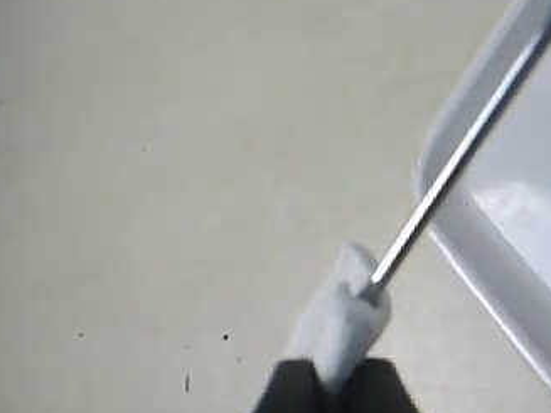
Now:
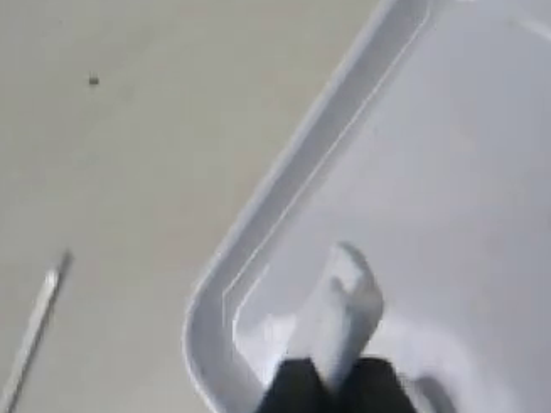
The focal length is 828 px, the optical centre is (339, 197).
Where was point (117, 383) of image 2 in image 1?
[347, 237]
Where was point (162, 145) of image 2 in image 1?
out of view
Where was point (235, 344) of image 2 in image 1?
[470, 197]
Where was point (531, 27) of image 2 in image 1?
out of view
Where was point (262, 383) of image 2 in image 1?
[501, 235]
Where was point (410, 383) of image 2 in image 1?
out of view
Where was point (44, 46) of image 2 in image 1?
out of view
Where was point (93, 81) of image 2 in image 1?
out of view
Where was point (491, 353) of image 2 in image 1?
out of view
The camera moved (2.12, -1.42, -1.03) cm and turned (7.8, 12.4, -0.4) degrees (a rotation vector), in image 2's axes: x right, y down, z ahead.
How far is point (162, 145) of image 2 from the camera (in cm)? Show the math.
Same point in image 1: out of view, so can't triangulate
Depth by eye ≈ 37.9 cm
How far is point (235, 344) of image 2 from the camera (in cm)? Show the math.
Same point in image 1: (470, 197)
Lens distortion: small
Without the rotation = (470, 197) rotated by (-7.8, -12.4, 0.4) degrees = (289, 311)
Parallax in x = 289 − 235 = 54 px
Pixels from centre = 289 − 339 = -50 px
Depth = (focal length × move right − pixels from centre × move ahead) / parallax = (828 × 2.12 − (-50) × (-1.03)) / 54 = (1755.36 − 51.5) / 54 = 1703.86 / 54 = 31.6 cm
